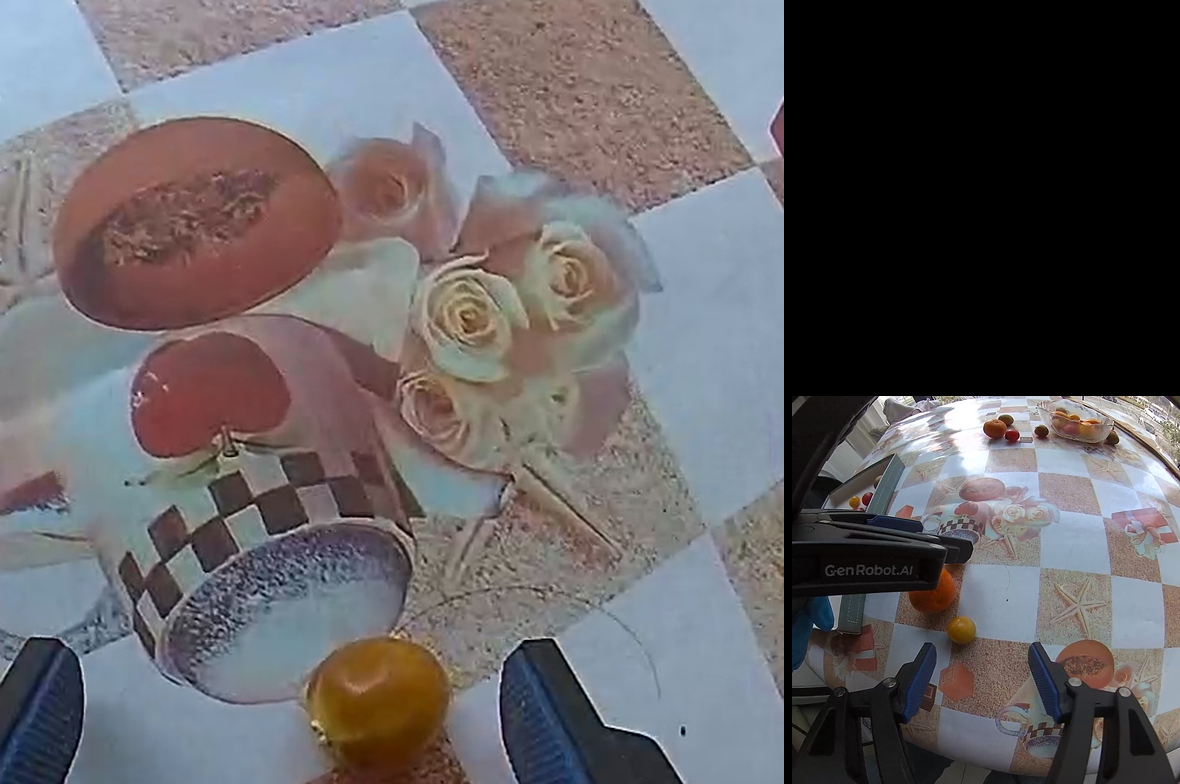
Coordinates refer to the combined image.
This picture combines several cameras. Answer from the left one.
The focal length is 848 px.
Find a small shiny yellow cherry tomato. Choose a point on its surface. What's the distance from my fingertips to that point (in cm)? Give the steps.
Where the fingertips would meet: pixel (288, 655), depth: about 13.1 cm
Small shiny yellow cherry tomato: pixel (379, 702), depth: about 11.8 cm
Forward = object depth - fingertip depth = 11.8 - 13.1 = -1.3 cm
Right of the fingertips: about 1.3 cm
Down from the fingertips: about 0.4 cm
Total distance = sqrt(forward^2 + right^2 + down^2) = sqrt((-1.3)^2 + 1.3^2 + 0.4^2) = 1.9 cm
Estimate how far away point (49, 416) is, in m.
0.138
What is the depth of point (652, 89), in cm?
17.5
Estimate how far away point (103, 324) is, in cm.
14.3
